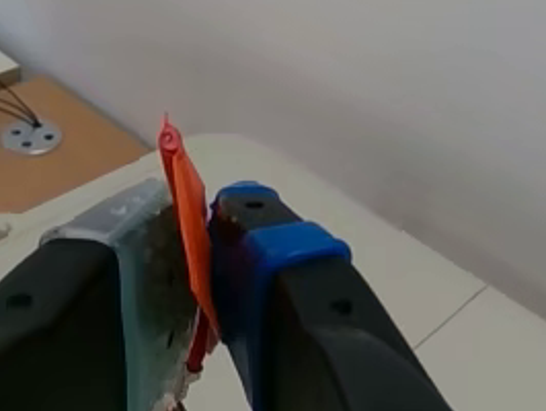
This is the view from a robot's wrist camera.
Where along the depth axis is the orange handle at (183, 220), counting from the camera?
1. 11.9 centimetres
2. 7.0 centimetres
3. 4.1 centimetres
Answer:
1
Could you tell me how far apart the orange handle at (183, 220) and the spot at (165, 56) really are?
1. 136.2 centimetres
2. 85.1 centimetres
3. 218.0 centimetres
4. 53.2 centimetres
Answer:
2
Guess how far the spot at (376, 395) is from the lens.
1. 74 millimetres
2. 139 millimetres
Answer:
1
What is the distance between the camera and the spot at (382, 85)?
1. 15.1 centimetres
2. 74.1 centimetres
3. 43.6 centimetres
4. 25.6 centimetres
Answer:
2
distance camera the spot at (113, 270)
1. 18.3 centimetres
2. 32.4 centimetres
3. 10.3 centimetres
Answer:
3
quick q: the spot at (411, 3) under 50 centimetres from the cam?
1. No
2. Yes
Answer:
1
